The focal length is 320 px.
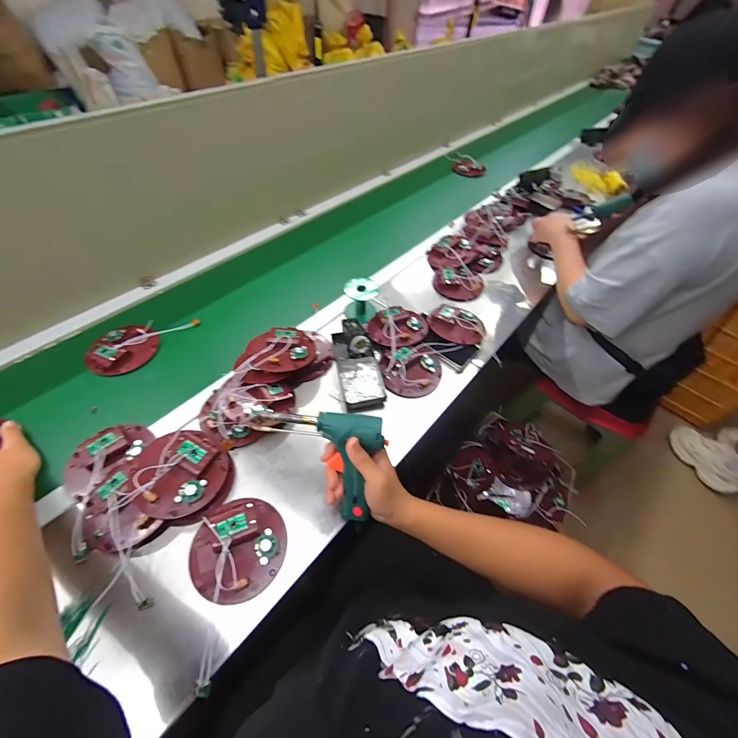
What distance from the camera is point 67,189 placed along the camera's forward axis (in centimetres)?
83.0

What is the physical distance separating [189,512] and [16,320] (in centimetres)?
71.3

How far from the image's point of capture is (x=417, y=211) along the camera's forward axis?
1.21 meters

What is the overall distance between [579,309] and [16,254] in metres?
1.28

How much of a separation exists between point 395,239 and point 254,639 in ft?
3.90

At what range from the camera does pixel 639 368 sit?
0.79 metres

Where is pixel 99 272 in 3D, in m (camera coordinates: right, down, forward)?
(-0.774, -0.276, 0.929)

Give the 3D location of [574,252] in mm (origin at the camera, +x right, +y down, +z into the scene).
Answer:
(470, -267, 743)

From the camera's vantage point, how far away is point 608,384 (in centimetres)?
85.7

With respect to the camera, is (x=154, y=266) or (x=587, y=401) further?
(x=154, y=266)

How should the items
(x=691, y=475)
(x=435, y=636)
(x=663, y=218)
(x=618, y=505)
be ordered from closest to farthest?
(x=435, y=636), (x=663, y=218), (x=691, y=475), (x=618, y=505)

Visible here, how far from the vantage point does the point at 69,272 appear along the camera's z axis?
2.819 ft

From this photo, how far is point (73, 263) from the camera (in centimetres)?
86.6

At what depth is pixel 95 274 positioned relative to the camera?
0.92m

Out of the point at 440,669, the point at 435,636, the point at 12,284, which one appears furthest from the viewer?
the point at 12,284

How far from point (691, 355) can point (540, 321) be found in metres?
0.38

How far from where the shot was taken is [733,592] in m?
1.31

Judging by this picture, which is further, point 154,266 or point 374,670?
point 154,266

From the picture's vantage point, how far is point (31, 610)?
28.2 centimetres

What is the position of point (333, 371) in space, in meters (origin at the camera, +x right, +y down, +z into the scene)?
(-0.069, 0.005, 0.634)

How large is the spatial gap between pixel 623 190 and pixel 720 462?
3.587 feet

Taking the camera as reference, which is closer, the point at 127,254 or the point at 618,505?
the point at 127,254

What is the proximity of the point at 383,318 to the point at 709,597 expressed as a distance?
73.44 inches
